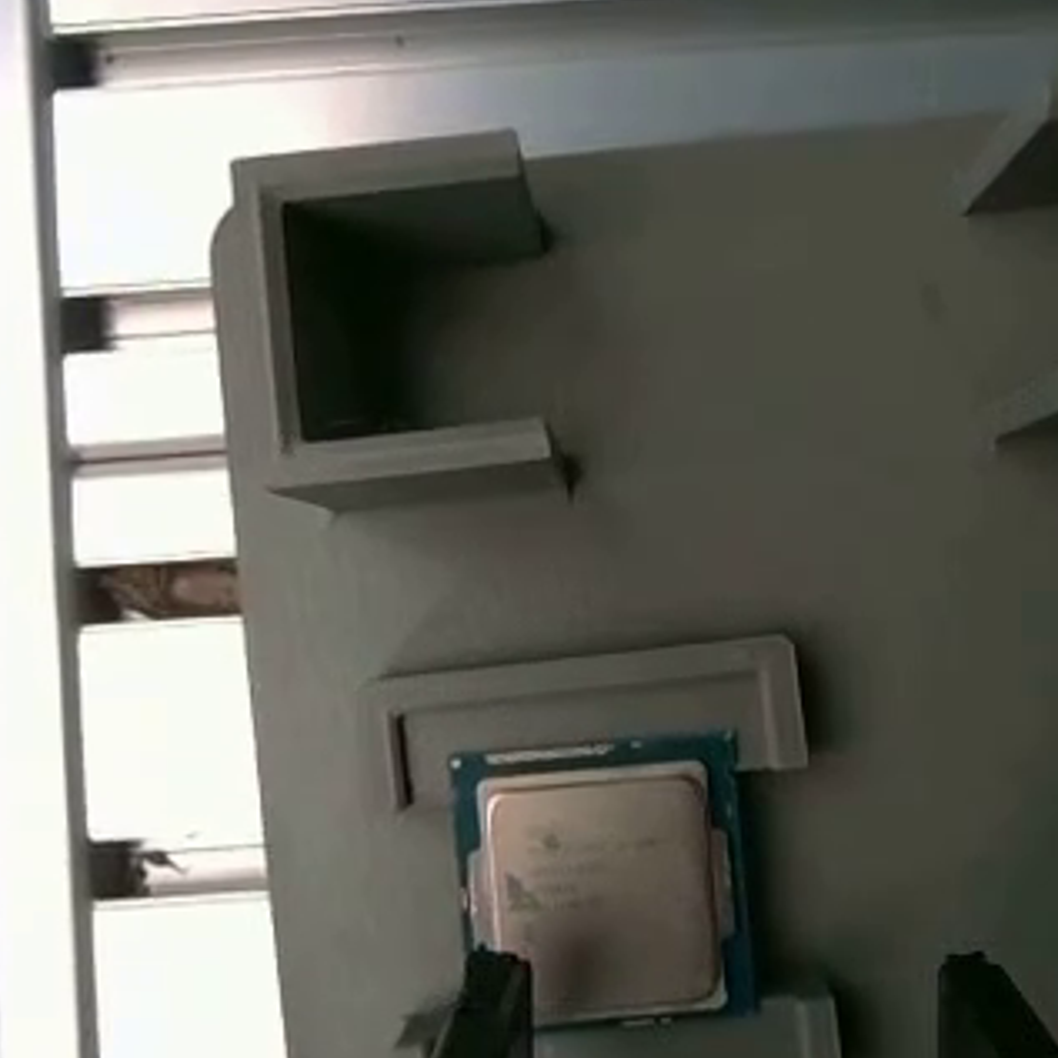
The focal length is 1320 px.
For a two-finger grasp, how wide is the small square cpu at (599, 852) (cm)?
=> 3.6 cm
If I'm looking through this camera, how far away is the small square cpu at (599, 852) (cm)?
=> 17.0 cm
